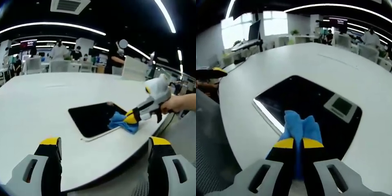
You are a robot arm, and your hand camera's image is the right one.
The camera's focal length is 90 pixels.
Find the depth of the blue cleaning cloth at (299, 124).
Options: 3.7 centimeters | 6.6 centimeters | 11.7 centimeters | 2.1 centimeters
11.7 centimeters

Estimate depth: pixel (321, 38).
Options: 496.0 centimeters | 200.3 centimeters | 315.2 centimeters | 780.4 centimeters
315.2 centimeters

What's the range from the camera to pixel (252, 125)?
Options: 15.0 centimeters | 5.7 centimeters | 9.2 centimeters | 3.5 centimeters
15.0 centimeters

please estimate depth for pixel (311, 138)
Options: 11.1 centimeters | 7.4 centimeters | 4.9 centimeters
11.1 centimeters

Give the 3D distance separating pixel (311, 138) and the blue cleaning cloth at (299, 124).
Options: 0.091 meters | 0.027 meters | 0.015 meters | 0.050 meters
0.027 meters

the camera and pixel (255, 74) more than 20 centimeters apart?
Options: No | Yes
Yes

